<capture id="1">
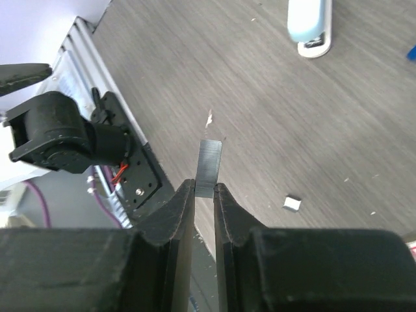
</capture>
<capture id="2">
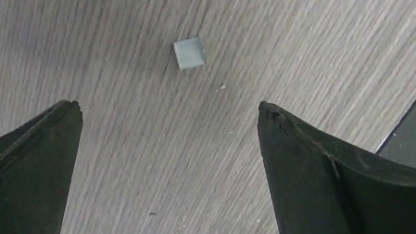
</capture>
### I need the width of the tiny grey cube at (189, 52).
Approximately 1.3 cm

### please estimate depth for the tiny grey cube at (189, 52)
Approximately 17.0 cm

